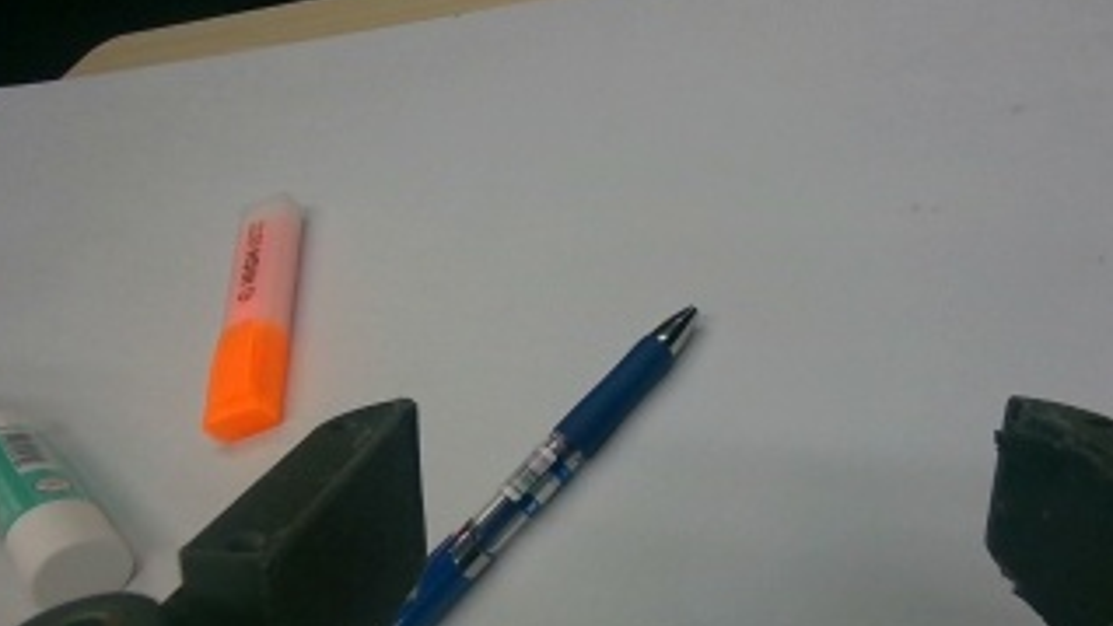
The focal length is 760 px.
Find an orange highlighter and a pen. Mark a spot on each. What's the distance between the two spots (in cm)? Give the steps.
Orange highlighter: at (253, 351), depth ~ 25.8 cm
Pen: at (460, 561), depth ~ 19.0 cm
Gap in the image plane ~ 10.3 cm
Depth gap = 25.8 - 19.0 = 6.8 cm
Total distance = sqrt(gap in the image plane**2 + depth gap**2) = sqrt(10.3**2 + 6.8**2) = 12.3 cm
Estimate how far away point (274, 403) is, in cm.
25.1
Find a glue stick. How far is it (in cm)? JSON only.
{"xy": [61, 543], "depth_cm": 21.4}
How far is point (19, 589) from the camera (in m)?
0.245
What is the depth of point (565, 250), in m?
0.259
